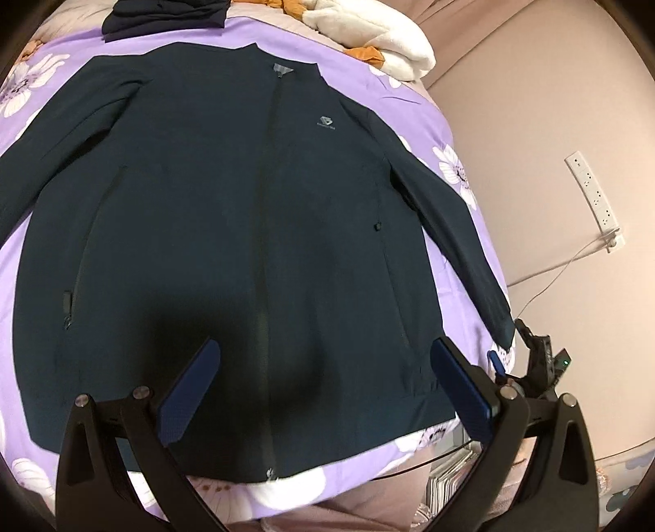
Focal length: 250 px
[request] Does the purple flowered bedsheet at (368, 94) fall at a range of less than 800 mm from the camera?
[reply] Yes
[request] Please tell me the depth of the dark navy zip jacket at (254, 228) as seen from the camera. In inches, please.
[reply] 8.9 in
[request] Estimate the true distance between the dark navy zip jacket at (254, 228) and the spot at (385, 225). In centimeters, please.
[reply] 18.4 cm
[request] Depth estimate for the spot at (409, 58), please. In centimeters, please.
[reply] 54.9 cm
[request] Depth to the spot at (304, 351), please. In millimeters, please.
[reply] 206 mm
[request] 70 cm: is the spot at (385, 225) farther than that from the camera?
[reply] No
